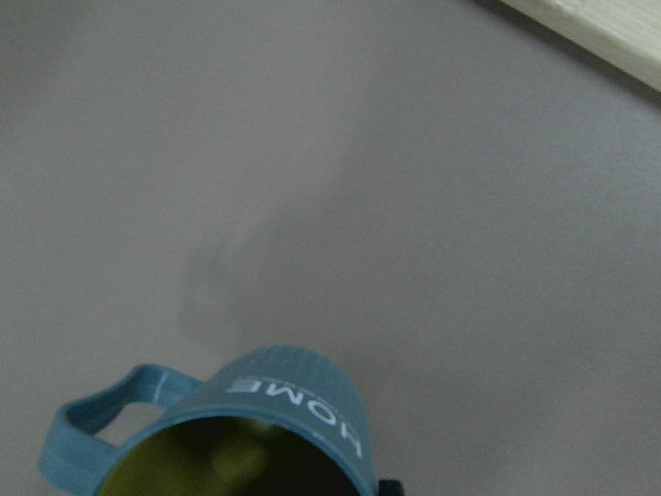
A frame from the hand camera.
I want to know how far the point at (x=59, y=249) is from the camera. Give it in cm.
It's 27.5cm away.

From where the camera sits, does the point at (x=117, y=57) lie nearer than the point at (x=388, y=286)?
Nope

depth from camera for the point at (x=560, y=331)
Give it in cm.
The point at (x=560, y=331) sits about 22.7cm away.

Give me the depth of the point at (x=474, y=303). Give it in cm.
Close to 23.5cm.

